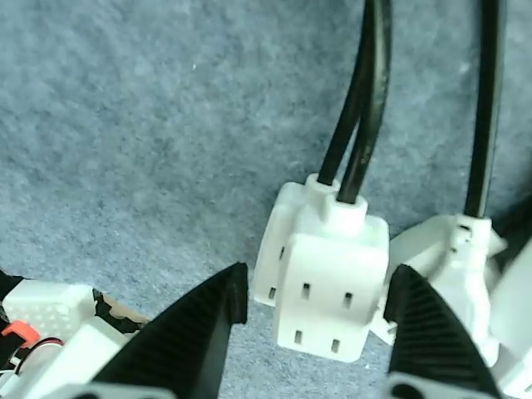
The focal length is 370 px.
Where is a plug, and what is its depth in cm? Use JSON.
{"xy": [335, 255], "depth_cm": 11.3}
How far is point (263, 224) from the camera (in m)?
0.156
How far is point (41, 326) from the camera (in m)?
0.218
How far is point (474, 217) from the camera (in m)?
0.110
